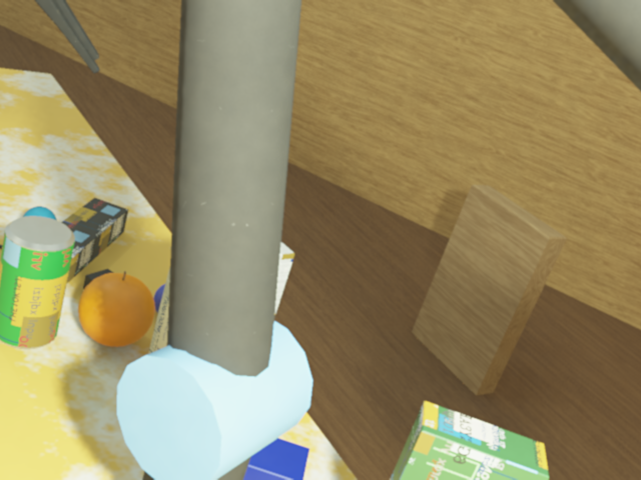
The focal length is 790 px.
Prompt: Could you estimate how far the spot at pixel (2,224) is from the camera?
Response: 993 mm

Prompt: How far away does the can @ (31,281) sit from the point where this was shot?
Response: 750 mm

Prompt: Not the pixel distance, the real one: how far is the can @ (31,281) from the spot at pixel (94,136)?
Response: 646 mm

